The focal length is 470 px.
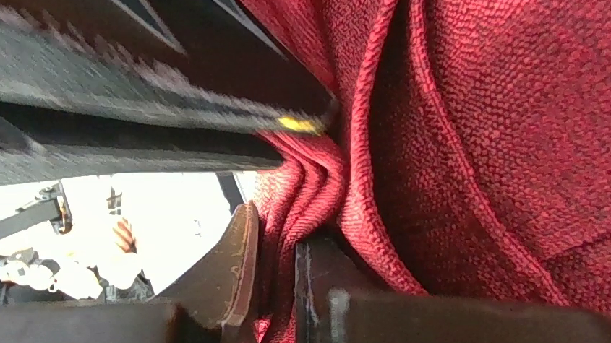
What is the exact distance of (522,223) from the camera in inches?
3.30

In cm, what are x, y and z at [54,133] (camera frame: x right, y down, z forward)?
(-4.4, -0.7, 7.9)

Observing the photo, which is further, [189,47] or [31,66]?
[189,47]

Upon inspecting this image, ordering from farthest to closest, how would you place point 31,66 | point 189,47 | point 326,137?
1. point 326,137
2. point 189,47
3. point 31,66

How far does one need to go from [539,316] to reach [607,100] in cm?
4.7

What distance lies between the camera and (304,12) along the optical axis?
11.0 cm

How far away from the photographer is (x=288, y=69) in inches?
3.92

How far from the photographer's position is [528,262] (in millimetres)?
83

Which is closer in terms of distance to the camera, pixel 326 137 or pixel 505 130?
pixel 505 130

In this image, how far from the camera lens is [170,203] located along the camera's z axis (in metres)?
0.388

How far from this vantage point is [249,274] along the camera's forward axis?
8.9 centimetres

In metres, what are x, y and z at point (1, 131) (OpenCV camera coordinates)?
(-0.051, -0.007, 0.074)

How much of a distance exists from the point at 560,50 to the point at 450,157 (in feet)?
0.089

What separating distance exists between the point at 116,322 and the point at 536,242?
0.073 m

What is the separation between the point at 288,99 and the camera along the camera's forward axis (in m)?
0.094

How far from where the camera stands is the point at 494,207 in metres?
0.087

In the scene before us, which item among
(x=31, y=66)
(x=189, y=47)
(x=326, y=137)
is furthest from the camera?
(x=326, y=137)

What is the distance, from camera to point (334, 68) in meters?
0.110

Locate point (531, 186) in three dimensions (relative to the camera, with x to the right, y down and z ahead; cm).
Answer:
(3.8, 0.2, 8.1)

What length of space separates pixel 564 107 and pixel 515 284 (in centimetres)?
3.3
